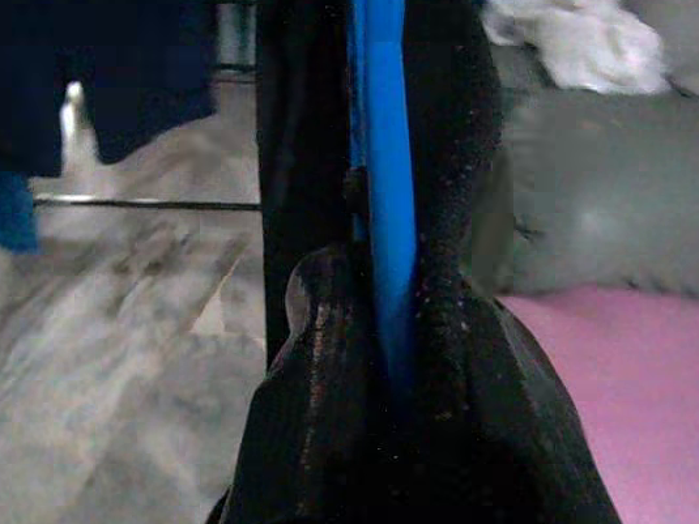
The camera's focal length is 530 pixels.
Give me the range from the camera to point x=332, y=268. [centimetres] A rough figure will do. 8 cm.
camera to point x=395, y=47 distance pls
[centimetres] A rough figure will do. 8 cm.
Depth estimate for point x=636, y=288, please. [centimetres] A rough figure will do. 51 cm.
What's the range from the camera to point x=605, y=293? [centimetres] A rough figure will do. 51 cm.
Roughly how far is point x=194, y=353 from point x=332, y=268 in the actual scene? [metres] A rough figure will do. 0.95 m.
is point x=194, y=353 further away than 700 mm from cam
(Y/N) Y.
